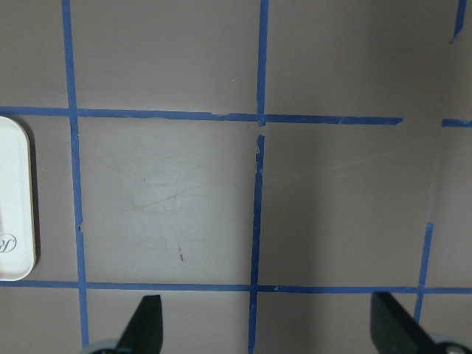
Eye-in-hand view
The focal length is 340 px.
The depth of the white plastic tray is 46 cm.
